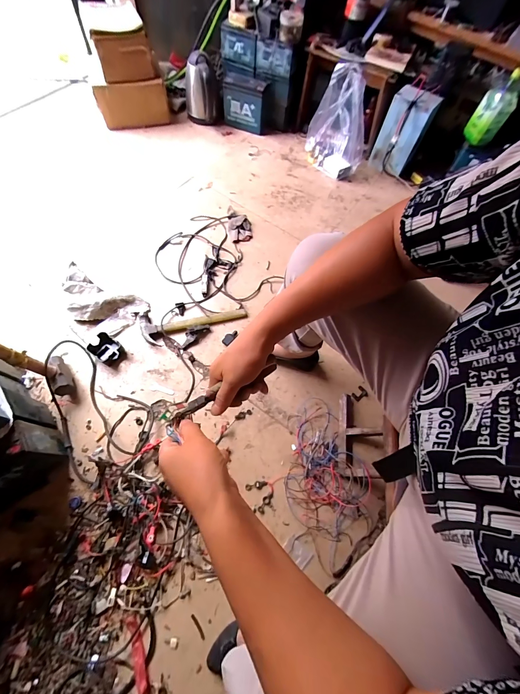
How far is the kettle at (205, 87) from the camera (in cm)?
128.3
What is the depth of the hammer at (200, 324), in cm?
88.1
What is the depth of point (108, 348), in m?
0.81
